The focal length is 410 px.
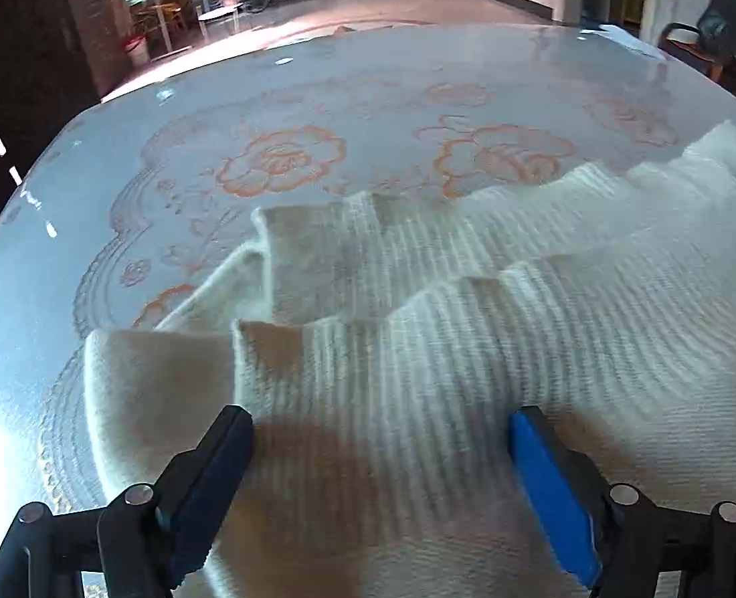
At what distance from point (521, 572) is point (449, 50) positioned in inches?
20.42

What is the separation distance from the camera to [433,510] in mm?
102

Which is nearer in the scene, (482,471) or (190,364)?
(482,471)

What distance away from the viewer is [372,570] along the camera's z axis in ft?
0.310

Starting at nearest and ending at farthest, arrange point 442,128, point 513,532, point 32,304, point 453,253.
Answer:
point 513,532
point 453,253
point 32,304
point 442,128

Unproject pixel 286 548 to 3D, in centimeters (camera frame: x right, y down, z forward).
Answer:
(-2.3, 6.9, 9.8)

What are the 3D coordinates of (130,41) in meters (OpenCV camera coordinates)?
(-2.738, -2.939, 3.479)

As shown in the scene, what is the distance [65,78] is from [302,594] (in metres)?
3.119

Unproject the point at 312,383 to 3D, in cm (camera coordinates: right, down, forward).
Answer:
(-1.7, 2.5, 12.2)

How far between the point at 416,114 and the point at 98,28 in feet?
15.349

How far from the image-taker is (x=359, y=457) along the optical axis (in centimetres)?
11.0

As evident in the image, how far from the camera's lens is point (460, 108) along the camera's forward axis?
1.059 feet

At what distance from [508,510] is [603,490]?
0.118 feet

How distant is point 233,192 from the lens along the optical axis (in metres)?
0.269

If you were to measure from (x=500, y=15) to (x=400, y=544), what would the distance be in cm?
493.3

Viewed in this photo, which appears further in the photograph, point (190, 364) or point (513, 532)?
point (190, 364)

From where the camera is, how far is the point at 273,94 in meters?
0.381

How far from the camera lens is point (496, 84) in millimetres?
358

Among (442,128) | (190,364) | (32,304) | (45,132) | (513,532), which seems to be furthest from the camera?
(45,132)

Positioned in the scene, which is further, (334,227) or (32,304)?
(32,304)

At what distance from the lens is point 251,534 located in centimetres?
9.8

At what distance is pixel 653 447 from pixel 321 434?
103 mm

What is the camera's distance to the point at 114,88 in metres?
3.324
